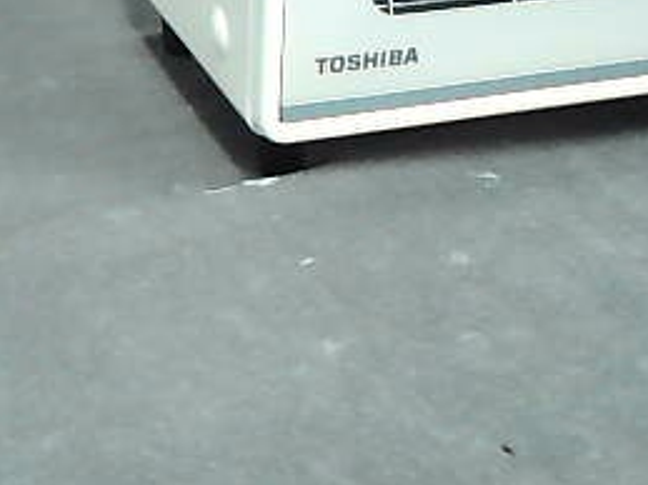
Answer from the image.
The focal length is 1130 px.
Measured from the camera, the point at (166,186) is 44.8 centimeters away.
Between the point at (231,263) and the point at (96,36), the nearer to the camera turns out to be the point at (231,263).
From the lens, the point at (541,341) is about 37.1 centimeters away.
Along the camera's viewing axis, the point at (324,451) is 31.7 centimeters out.
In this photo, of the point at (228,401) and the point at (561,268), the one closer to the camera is the point at (228,401).
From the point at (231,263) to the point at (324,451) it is 10.4 centimeters.
